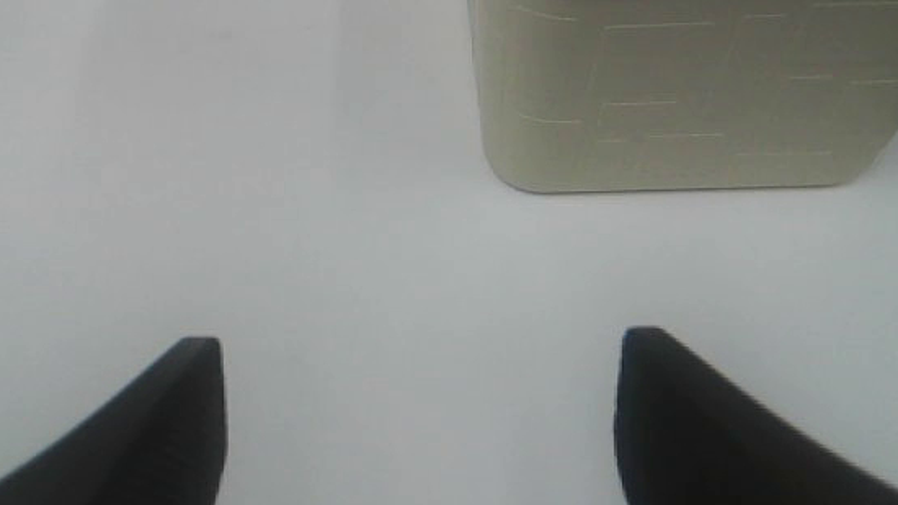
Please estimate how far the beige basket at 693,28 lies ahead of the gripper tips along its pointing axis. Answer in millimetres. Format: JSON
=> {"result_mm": 247}
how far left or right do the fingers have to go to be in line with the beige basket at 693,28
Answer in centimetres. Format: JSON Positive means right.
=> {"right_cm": 12.4}
